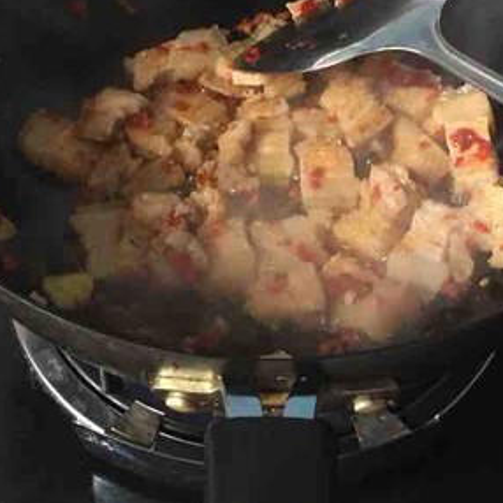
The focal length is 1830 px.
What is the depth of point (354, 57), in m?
0.778
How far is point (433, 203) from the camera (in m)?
0.739
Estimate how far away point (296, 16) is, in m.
0.796
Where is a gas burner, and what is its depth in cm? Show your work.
Position in the image: (183, 421)
Opposite edges: (39, 386), (437, 421)
Size in pixels = sqrt((437 - 39)^2 + (421 - 386)^2) = 400 px
Physical size: about 15.0 cm
Depth = focal length * physical size / size in pixels = 1830 * 15.0 / 400 = 68.6 cm
